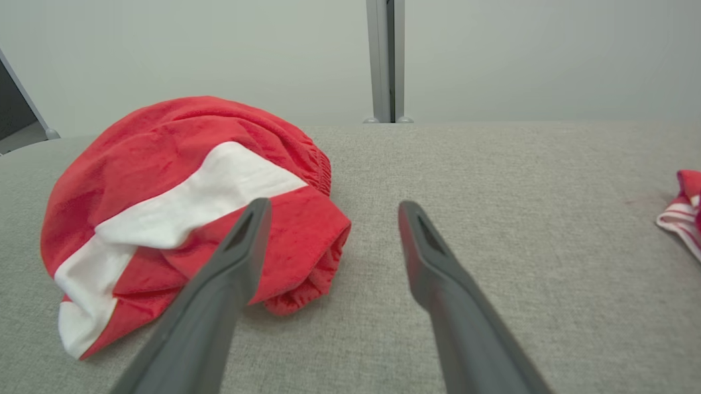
Between the point at (678, 13) and the garment near (181, 189), the nearer to the camera turns out to be the garment near (181, 189).
Looking at the point at (170, 345) and the point at (321, 127), the one further back is the point at (321, 127).
Of the point at (601, 82) and the point at (15, 285), nearest the camera position is the point at (15, 285).
The depth of the point at (591, 290) is 17.2 centimeters.
The point at (59, 206) appears at a camera distance of 16.5 centimeters.
The vector from the point at (321, 127) to the point at (15, 285) has a length of 31.2 centimeters.
